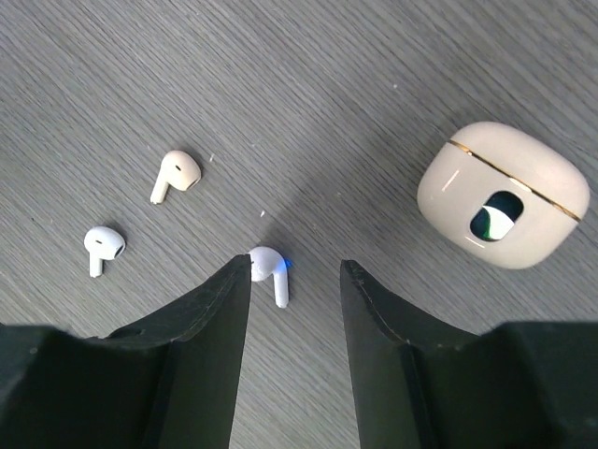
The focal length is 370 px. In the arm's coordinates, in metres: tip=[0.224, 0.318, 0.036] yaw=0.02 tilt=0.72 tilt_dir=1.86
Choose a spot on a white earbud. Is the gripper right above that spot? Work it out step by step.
White earbud: at (269, 272)
Where the gripper would land: (303, 255)
Gap right in the image ~ -0.014 m
Gap up in the image ~ -0.007 m
Image right, in the arm's axes = (cos(yaw), sin(yaw)) = (cos(0.02), sin(0.02)) = (1.000, 0.020)
Image up, in the arm's axes = (-sin(yaw), cos(yaw)) = (-0.020, 1.000)
Move = gap right * image right + gap up * image up = -0.014 * (1.000, 0.020) + (-0.007) * (-0.020, 1.000) = (-0.014, -0.007) m
New position = tip + move = (0.224, 0.318) + (-0.014, -0.007) = (0.210, 0.311) m
Distance to move = sqrt((-0.014)**2 + (-0.007)**2) = 0.016 m
Lined up (within 0.02 m)? 0.016 < 0.02, so yes
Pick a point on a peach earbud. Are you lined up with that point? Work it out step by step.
Peach earbud: at (174, 174)
Where the gripper would land: (303, 255)
Gap right in the image ~ -0.054 m
Gap up in the image ~ 0.037 m
Image right, in the arm's axes = (cos(yaw), sin(yaw)) = (cos(0.02), sin(0.02)) = (1.000, 0.020)
Image up, in the arm's axes = (-sin(yaw), cos(yaw)) = (-0.020, 1.000)
Move = gap right * image right + gap up * image up = -0.054 * (1.000, 0.020) + 0.037 * (-0.020, 1.000) = (-0.055, 0.036) m
New position = tip + move = (0.224, 0.318) + (-0.055, 0.036) = (0.169, 0.354) m
Distance to move = sqrt((-0.055)**2 + 0.036**2) = 0.066 m
Lined up (within 0.02 m)? 0.066 >= 0.02, so no
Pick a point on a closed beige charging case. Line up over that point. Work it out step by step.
Closed beige charging case: at (505, 192)
Where the gripper would land: (303, 255)
Gap right in the image ~ 0.075 m
Gap up in the image ~ 0.035 m
Image right, in the arm's axes = (cos(yaw), sin(yaw)) = (cos(0.02), sin(0.02)) = (1.000, 0.020)
Image up, in the arm's axes = (-sin(yaw), cos(yaw)) = (-0.020, 1.000)
Move = gap right * image right + gap up * image up = 0.075 * (1.000, 0.020) + 0.035 * (-0.020, 1.000) = (0.074, 0.037) m
New position = tip + move = (0.224, 0.318) + (0.074, 0.037) = (0.298, 0.355) m
Distance to move = sqrt(0.074**2 + 0.037**2) = 0.083 m
Lined up to begin with (within 0.02 m)? 0.083 >= 0.02, so no
